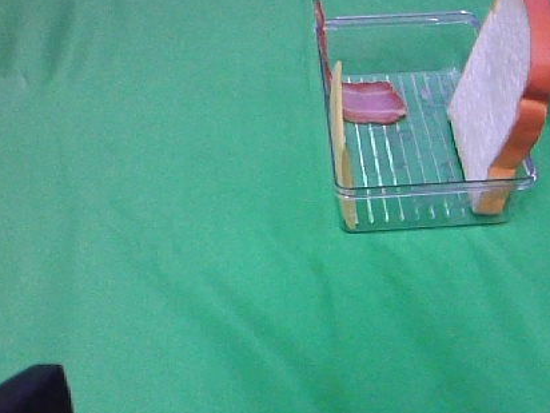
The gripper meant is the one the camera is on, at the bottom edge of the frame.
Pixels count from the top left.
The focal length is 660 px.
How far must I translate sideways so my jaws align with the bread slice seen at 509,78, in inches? 4.4 right
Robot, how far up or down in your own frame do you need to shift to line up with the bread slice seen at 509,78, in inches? 0.6 up
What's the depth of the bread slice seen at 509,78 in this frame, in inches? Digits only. 16.3
